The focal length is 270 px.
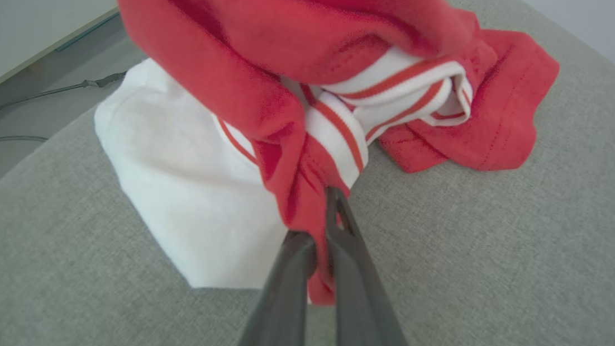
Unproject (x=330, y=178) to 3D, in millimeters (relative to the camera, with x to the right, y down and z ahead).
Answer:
(8, 2, 93)

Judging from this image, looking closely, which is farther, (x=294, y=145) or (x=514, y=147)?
(x=514, y=147)

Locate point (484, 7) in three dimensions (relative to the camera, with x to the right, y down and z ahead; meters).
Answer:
(0.129, -0.121, 0.186)

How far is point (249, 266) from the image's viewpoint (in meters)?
0.12

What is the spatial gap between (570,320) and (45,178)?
0.26 metres

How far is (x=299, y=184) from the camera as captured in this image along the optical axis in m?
0.09

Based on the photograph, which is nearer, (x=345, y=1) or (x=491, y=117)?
(x=345, y=1)

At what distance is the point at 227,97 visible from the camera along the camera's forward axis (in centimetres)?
8.1

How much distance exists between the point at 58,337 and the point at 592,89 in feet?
1.02

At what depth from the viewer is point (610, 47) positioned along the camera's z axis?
187mm

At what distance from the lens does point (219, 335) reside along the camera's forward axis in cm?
11.0

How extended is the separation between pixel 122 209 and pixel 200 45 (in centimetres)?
9.9

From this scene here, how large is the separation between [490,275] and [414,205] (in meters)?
0.04

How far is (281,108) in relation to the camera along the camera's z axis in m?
0.08

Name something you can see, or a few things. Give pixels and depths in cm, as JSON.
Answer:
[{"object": "garment", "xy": [275, 57], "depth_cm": 7.0}]

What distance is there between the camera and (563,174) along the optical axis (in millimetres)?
130

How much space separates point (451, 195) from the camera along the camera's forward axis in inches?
4.95
